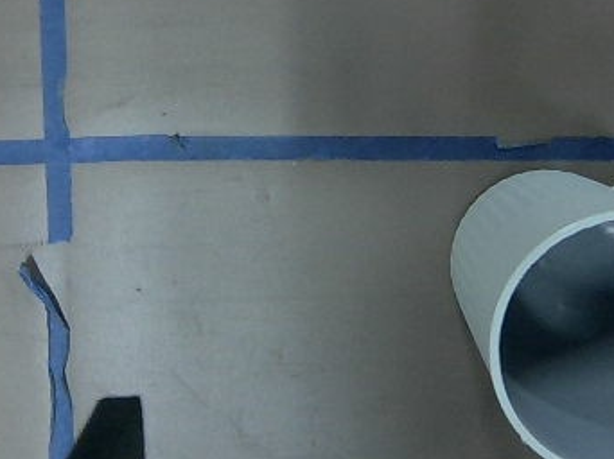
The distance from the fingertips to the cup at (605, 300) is 0.20m.
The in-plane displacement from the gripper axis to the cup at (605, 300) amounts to 0.10m to the right and 0.04m down.
